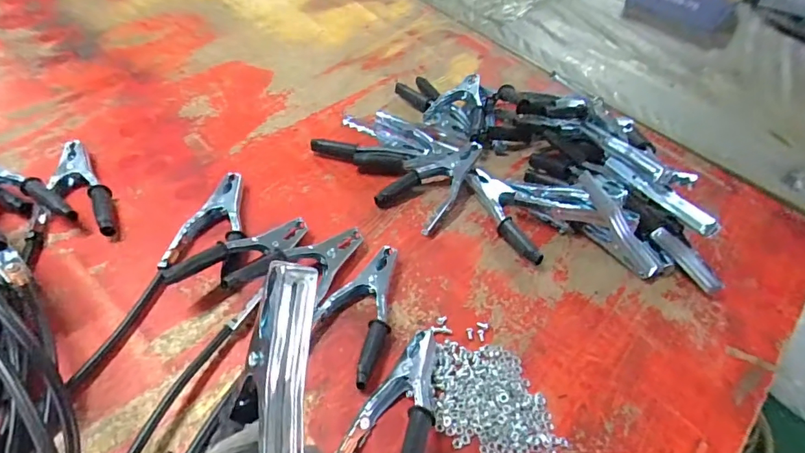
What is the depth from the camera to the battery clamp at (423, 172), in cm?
55.1
